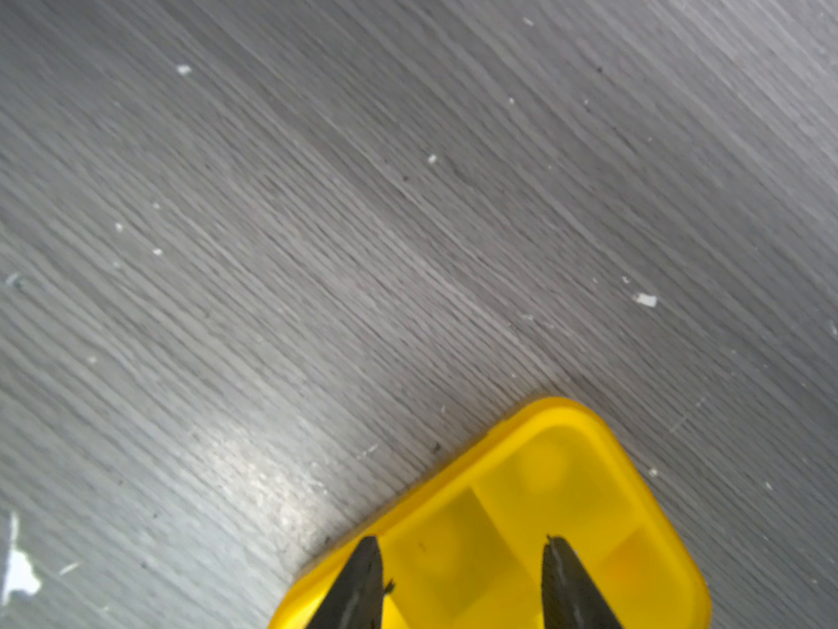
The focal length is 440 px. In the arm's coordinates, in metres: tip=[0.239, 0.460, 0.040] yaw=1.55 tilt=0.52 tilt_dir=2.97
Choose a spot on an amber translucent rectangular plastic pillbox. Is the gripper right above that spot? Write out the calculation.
Amber translucent rectangular plastic pillbox: at (579, 501)
Going straight down, the gripper lands at: (477, 534)
Offset right in the image ≈ 0.025 m
Offset up in the image ≈ 0.007 m
Image right, in the arm's axes = (cos(yaw), sin(yaw)) = (cos(1.55), sin(1.55)) = (0.021, 1.000)
Image up, in the arm's axes = (-sin(yaw), cos(yaw)) = (-1.000, 0.021)
Move = offset right · image right + offset up · image up = 0.025 · (0.021, 1.000) + 0.007 · (-1.000, 0.021) = (-0.006, 0.025) m
Goal = tip + move = (0.239, 0.460) + (-0.006, 0.025) = (0.233, 0.485) m
Distance to move = √((-0.006)² + 0.025²) = 0.026 m
Lined up (within 0.02 m)? 0.026 ≥ 0.02, so no
